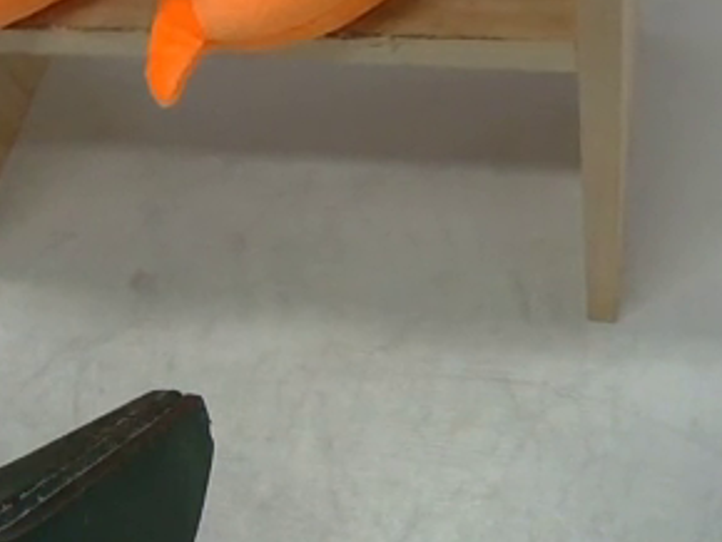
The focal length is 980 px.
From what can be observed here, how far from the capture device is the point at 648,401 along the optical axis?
0.47m

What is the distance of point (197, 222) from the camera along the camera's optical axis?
58.7 centimetres

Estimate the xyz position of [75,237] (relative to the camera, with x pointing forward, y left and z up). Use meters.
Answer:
(0.601, 0.166, 0.020)

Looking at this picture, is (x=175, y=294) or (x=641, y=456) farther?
(x=175, y=294)

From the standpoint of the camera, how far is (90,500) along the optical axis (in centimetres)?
11.2

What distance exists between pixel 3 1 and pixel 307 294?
0.786 ft

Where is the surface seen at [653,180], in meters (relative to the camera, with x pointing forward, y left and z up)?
(0.534, -0.164, 0.051)

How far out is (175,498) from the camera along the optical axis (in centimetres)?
13.9

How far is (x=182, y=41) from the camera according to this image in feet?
1.10

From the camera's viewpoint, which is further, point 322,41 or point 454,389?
point 454,389

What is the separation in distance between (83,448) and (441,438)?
385 mm

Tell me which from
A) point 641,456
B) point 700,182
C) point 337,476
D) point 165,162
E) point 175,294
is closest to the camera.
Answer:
point 641,456

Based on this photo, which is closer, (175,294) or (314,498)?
(314,498)

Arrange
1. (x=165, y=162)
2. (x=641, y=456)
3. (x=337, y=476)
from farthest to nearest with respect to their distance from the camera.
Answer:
(x=165, y=162)
(x=337, y=476)
(x=641, y=456)

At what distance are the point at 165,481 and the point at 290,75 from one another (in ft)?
1.68

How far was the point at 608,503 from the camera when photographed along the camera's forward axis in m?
0.46

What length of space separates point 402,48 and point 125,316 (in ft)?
0.94

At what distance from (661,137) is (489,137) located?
99 mm

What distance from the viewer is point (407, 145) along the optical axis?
581 mm

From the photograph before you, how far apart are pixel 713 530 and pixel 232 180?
13.18 inches

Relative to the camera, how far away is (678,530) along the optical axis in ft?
1.45

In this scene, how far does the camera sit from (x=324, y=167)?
0.59 meters

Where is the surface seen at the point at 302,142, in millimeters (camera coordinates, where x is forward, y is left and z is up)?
(599, 34, 77)
